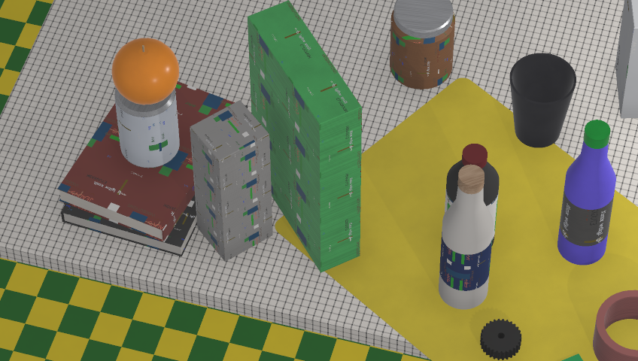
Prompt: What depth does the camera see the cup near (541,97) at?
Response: ~3.2m

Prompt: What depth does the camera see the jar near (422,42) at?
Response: ~3.1m

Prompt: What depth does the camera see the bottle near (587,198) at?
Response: ~2.9m

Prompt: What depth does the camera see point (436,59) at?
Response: ~3.2m

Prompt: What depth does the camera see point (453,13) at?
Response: ~3.2m

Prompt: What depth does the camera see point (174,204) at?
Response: ~3.0m

